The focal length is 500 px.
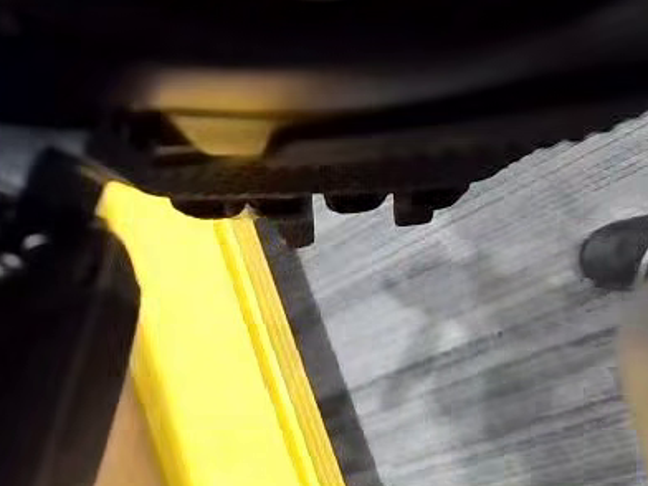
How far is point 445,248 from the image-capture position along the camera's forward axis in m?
0.64

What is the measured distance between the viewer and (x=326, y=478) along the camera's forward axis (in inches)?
19.37

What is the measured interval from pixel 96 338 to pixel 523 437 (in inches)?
24.76

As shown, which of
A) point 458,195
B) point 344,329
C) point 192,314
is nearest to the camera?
point 458,195

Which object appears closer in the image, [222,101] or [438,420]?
[222,101]

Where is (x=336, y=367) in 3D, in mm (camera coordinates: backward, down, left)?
(-693, 178, -19)

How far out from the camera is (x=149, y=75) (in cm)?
5.1

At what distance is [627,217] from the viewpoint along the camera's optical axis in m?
0.56

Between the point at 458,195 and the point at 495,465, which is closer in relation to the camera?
the point at 458,195

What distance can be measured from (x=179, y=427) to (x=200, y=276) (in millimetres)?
172

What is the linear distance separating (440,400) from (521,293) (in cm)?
16.6

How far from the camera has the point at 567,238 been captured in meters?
0.58

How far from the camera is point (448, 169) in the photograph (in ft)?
0.23

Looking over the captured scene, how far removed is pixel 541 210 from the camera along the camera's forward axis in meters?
0.59

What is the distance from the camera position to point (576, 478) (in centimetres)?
56.6

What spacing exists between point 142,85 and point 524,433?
0.64 metres

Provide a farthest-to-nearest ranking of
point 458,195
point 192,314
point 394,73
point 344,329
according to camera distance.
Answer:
point 344,329
point 192,314
point 458,195
point 394,73

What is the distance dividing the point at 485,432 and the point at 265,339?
310 millimetres

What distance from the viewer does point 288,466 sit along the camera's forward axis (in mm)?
473

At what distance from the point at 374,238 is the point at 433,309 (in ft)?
0.40

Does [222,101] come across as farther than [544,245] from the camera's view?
No

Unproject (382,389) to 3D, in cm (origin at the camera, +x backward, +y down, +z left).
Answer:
(-66.3, 19.9, -8.1)

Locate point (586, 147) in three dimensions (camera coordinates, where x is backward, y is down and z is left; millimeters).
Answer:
(-578, -98, -279)
